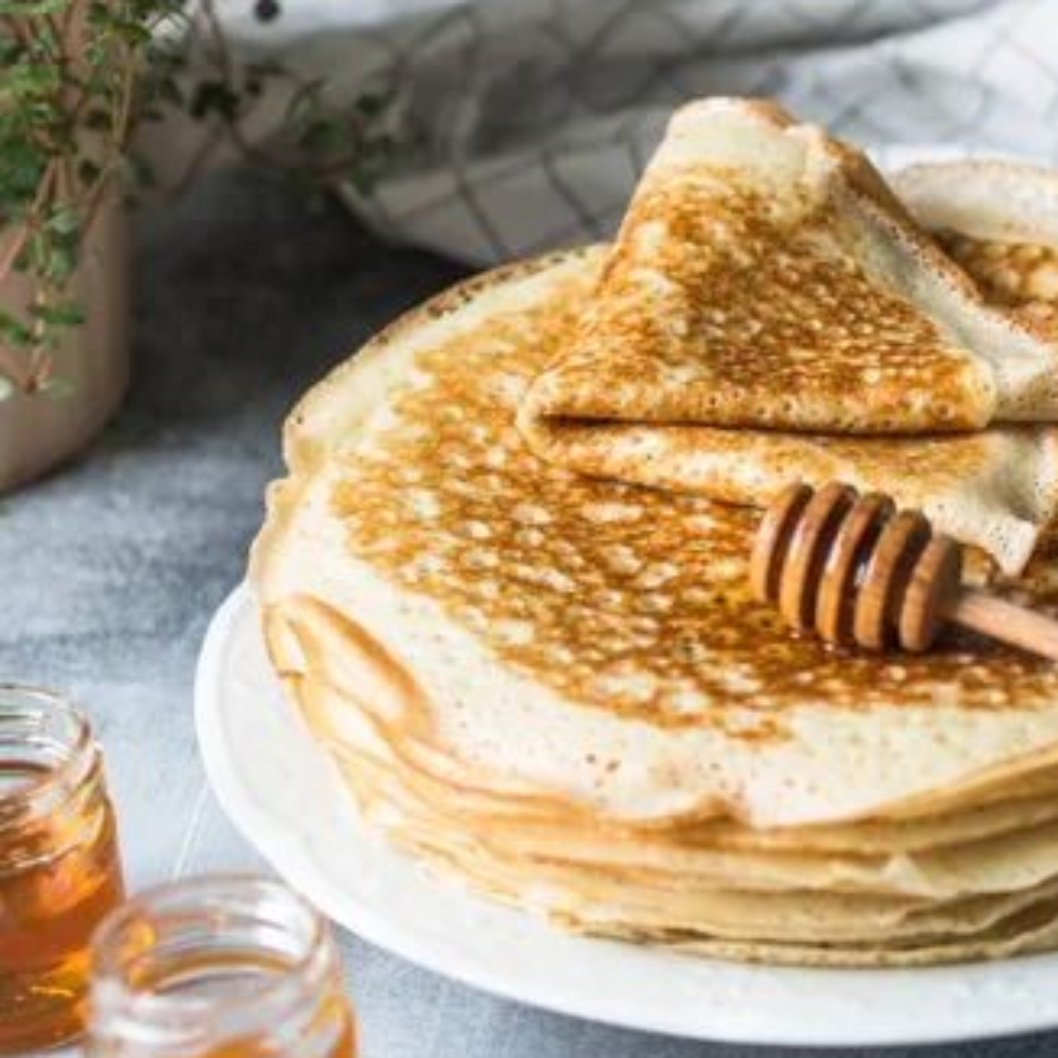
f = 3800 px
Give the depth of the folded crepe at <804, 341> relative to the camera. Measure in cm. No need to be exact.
It's roughly 71 centimeters from the lens.
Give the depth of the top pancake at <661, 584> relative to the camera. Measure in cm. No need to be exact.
It's roughly 66 centimeters from the lens.
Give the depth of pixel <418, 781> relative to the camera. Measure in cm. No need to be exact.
It's roughly 62 centimeters from the lens.
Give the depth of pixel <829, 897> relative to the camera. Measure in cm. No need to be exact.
It's roughly 60 centimeters from the lens.
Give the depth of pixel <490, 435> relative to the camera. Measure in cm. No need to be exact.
It's roughly 70 centimeters from the lens.
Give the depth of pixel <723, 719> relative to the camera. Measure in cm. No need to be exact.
It's roughly 61 centimeters from the lens.
